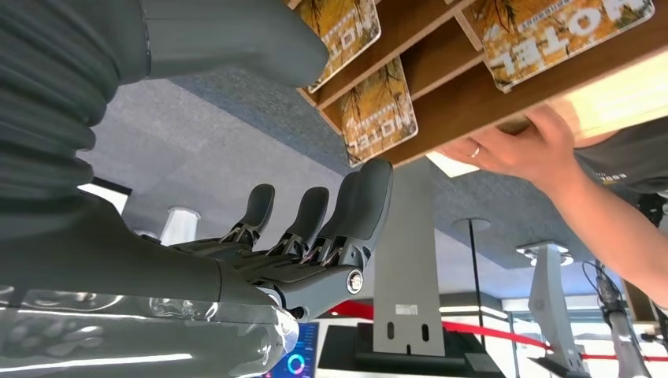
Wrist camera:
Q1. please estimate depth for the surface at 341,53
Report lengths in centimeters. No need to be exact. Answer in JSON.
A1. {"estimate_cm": 18}

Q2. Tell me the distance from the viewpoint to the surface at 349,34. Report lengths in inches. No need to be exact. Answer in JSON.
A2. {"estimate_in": 7}

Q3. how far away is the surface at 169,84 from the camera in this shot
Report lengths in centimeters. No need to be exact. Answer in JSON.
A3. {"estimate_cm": 124}

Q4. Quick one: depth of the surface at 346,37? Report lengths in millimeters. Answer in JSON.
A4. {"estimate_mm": 177}

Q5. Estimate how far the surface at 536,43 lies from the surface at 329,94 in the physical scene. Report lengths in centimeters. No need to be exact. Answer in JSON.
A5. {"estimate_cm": 11}

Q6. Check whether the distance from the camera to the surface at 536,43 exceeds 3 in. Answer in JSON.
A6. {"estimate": true}

